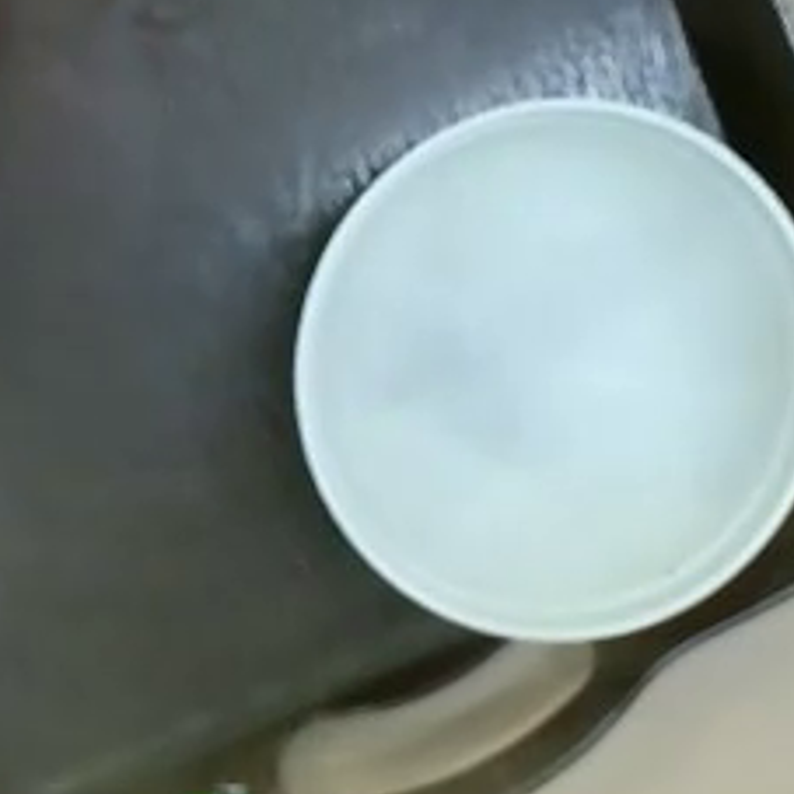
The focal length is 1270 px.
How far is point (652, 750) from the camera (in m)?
0.341
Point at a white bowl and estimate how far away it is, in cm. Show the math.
Position in the image: (561, 358)
Endpoints: (563, 103), (563, 638)
Apparent size = 638 - 103 = 535 px
True size ~ 12.0 cm
Depth = focal length * true size / apparent size = 1270 * 12.0 / 535 = 28.5 cm
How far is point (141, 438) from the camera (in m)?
0.306
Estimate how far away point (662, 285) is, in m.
0.301
